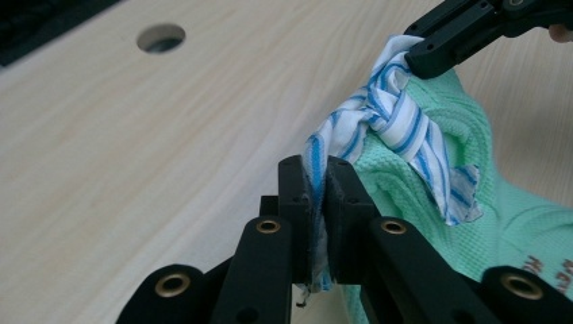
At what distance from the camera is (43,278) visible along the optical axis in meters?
0.182

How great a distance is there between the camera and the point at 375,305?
0.219ft

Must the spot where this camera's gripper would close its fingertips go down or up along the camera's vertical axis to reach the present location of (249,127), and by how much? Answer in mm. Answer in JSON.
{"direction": "up", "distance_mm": 36}

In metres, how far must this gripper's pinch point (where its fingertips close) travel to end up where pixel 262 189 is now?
0.106

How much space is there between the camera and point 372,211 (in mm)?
75

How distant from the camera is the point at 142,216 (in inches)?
8.00

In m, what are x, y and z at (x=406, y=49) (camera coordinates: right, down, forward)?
(0.059, -0.056, 0.145)

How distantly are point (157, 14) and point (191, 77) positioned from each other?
0.115 metres

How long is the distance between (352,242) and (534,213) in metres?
0.194

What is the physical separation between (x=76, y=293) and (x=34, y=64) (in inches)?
9.26

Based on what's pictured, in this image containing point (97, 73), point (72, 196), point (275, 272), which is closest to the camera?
point (275, 272)

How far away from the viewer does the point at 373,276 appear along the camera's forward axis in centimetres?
7.1

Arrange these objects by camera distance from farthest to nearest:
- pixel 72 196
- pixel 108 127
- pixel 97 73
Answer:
1. pixel 97 73
2. pixel 108 127
3. pixel 72 196

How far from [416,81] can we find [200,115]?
0.176 m

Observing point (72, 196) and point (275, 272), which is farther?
point (72, 196)

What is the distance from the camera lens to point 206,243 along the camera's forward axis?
0.194 metres

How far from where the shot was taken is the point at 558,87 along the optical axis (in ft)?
0.905

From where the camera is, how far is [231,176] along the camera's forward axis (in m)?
0.221

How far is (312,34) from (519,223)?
0.805 ft

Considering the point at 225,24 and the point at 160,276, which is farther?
the point at 225,24

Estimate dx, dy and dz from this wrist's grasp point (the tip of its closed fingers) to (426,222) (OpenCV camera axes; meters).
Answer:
(0.050, 0.018, 0.012)

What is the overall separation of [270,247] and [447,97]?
119 millimetres

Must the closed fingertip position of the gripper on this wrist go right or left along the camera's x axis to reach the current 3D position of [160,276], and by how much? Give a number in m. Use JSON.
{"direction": "left", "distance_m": 0.035}

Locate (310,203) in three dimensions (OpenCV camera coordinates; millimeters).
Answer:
(7, 11, 82)

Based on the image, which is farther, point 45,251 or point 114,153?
point 114,153

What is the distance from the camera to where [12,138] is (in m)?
0.236

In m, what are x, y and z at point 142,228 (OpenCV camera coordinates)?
(-0.098, 0.045, 0.199)
